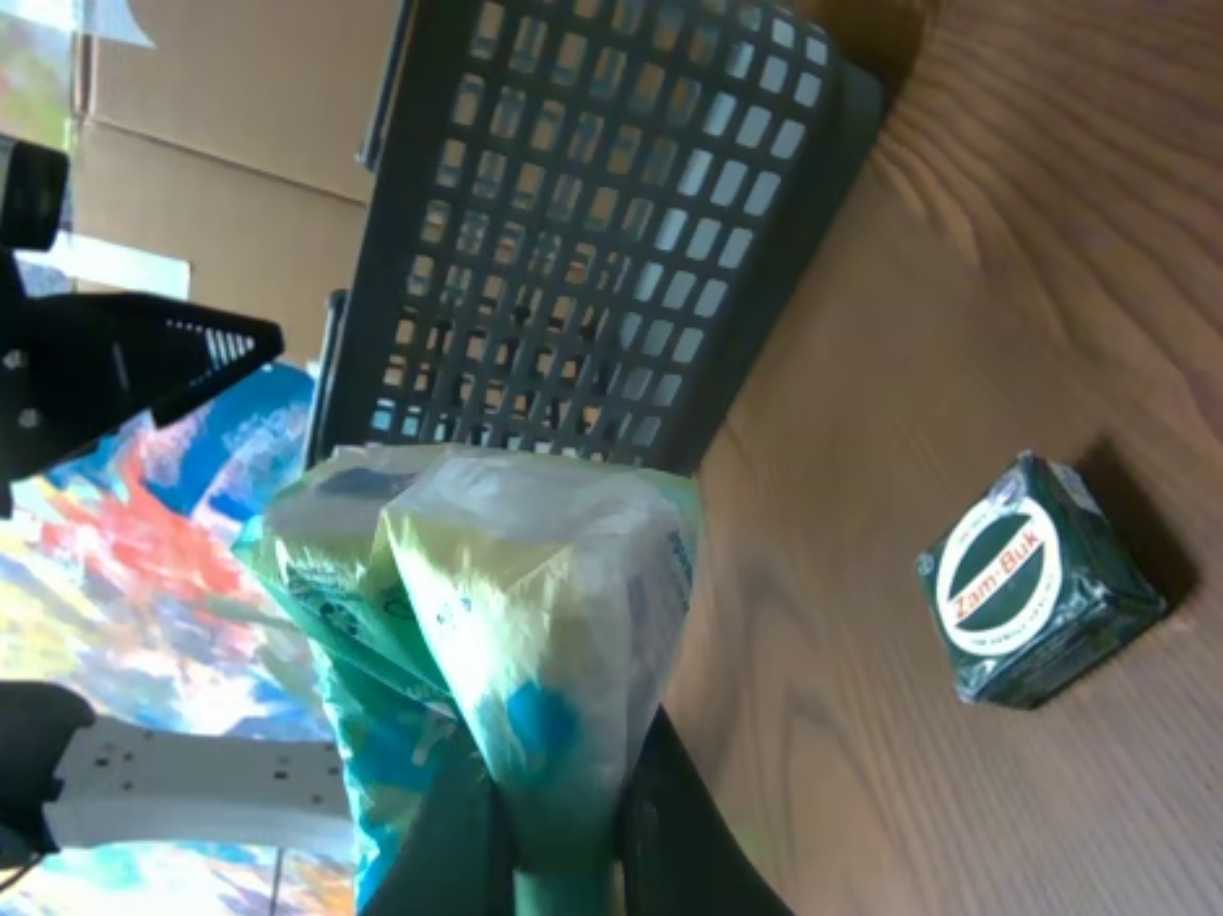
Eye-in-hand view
What's the camera's distance to the grey slatted basket located at [631, 139]?
A) 2023 millimetres
B) 4172 millimetres
C) 981 millimetres
D) 475 millimetres
Answer: D
How wide should I open the fingers to get around the teal packet located at [1042, 594]?
A) 94 millimetres
B) 44 millimetres
C) 65 millimetres
D) 30 millimetres
Answer: C
Estimate how far from the lens the teal packet located at [1042, 594] is.
A) 444 millimetres
B) 749 millimetres
C) 1263 millimetres
D) 263 millimetres
Answer: D
How far are the grey slatted basket located at [631, 139] and the teal packet located at [1042, 594] from each other?
A) 478 millimetres
B) 327 millimetres
Answer: B
